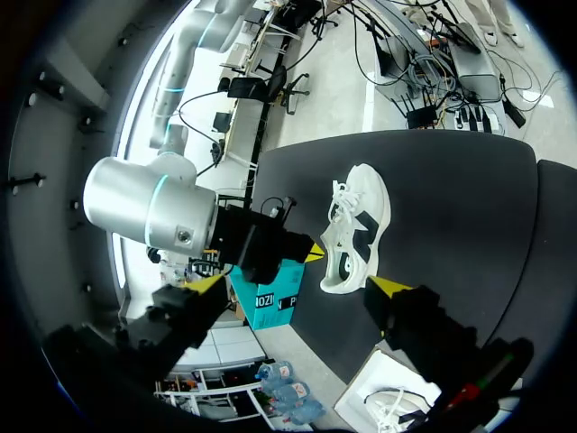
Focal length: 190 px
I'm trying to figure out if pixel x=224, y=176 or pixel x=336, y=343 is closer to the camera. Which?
Pixel x=336, y=343 is closer.
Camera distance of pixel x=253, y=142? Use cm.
Around 332 cm.
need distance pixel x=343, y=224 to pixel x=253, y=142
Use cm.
That's roughly 334 cm.
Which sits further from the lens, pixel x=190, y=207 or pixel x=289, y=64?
It would be pixel x=289, y=64.
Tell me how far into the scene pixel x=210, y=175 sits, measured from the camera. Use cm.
I'd say 297 cm.
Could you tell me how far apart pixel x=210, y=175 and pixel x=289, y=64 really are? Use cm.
Around 248 cm, point to point.
